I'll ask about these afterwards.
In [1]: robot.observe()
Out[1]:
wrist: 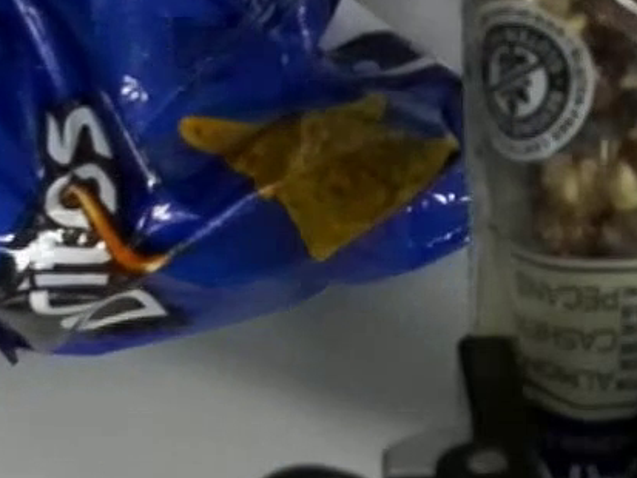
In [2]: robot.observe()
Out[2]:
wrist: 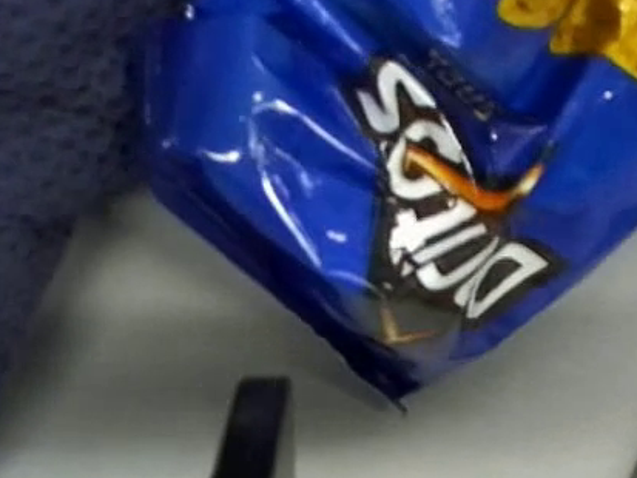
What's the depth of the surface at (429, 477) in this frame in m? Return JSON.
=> {"answer_m": 0.298}
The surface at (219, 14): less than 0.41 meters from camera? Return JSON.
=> {"answer": true}
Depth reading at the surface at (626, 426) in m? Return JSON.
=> {"answer_m": 0.289}
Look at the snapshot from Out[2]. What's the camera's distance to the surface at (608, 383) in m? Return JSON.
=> {"answer_m": 0.284}
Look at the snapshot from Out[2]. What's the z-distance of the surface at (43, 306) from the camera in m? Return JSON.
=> {"answer_m": 0.284}
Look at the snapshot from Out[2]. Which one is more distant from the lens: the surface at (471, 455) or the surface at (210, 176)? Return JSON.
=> {"answer": "surface at (471, 455)"}
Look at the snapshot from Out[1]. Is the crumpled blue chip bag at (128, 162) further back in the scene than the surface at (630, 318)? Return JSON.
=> {"answer": true}
